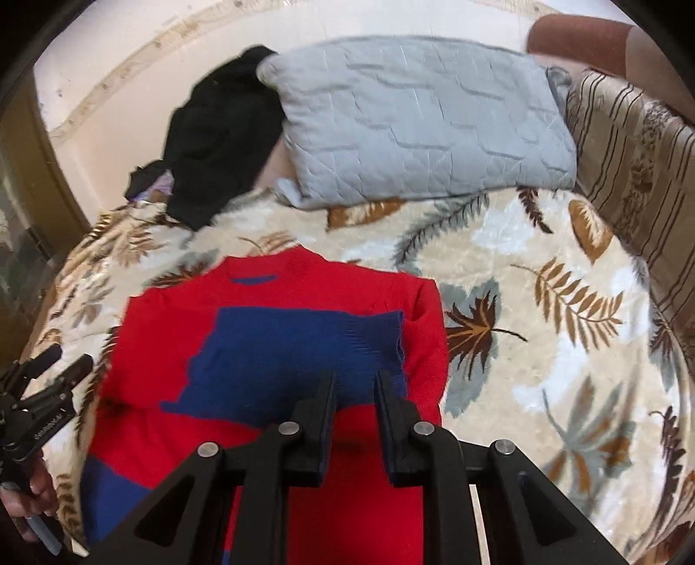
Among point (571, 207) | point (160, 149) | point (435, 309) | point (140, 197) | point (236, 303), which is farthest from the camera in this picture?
point (160, 149)

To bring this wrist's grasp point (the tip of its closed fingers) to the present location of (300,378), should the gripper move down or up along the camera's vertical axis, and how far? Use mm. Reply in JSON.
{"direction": "down", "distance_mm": 22}

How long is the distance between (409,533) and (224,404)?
0.597 ft

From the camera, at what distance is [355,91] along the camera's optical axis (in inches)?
12.63

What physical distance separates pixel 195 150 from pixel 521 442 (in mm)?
672

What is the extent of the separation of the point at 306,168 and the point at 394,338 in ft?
0.929

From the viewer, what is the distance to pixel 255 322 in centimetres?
24.9

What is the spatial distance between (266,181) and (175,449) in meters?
0.507

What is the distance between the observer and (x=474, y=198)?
1.205 feet

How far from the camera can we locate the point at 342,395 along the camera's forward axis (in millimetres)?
203

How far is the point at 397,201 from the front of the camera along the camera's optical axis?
1.255 feet

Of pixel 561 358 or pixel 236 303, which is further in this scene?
pixel 236 303

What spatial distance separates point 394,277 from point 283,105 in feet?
1.156

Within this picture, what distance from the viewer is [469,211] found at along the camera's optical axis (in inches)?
14.15

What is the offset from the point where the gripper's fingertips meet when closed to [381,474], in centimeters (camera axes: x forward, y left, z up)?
(3.9, -2.0, -8.7)

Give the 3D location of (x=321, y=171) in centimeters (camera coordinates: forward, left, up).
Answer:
(34.6, 4.5, 19.4)

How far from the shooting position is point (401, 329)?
0.217m

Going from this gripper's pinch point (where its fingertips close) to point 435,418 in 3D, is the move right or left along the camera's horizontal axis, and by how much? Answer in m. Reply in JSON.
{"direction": "right", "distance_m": 0.064}

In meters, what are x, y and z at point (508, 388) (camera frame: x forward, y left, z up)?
(0.203, -0.141, -0.074)

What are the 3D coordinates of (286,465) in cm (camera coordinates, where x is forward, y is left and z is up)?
(6.6, 1.9, -4.6)

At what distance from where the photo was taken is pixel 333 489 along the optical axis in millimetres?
164

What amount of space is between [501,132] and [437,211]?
197mm

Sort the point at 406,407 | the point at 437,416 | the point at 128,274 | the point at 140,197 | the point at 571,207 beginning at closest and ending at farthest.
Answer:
the point at 406,407 < the point at 437,416 < the point at 571,207 < the point at 128,274 < the point at 140,197

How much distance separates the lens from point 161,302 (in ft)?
0.970

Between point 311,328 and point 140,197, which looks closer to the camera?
point 311,328

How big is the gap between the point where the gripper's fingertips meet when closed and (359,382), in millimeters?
80

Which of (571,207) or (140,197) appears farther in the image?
(140,197)
